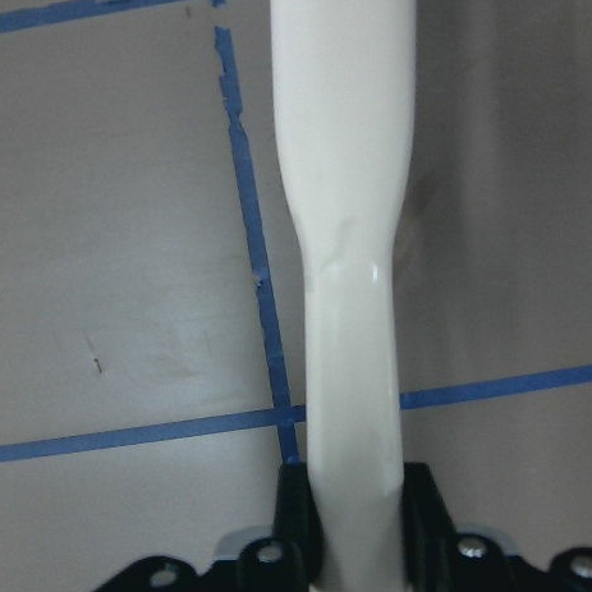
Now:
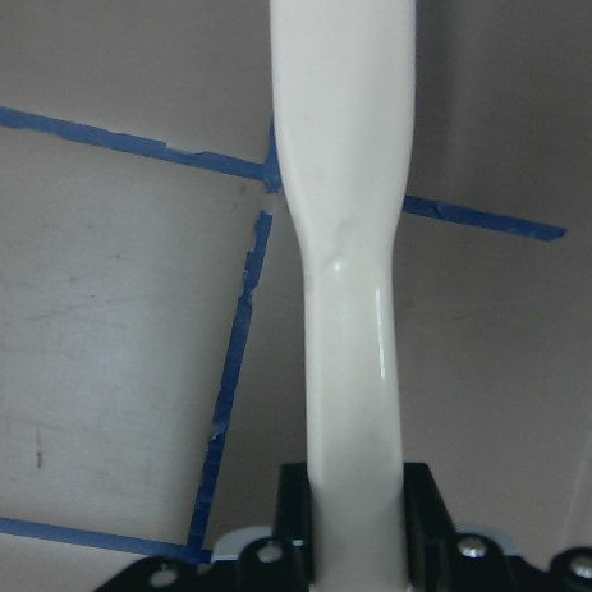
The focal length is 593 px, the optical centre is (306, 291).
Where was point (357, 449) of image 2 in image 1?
moved
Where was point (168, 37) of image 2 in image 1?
out of view
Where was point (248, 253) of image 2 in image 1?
[220, 78]
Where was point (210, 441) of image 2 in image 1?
[257, 290]
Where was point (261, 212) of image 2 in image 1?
[216, 30]
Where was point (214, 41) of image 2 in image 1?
out of view
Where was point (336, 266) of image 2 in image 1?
moved
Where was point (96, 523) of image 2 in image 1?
[177, 411]
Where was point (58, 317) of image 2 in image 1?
[62, 216]
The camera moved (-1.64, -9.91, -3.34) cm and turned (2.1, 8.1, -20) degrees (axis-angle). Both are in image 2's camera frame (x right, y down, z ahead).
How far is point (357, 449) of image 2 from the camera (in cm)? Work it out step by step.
Same point in image 1: it moved, so can't triangulate
Depth by eye: about 15.2 cm
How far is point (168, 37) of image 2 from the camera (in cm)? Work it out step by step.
Same point in image 1: out of view, so can't triangulate
Depth by eye: about 33.8 cm
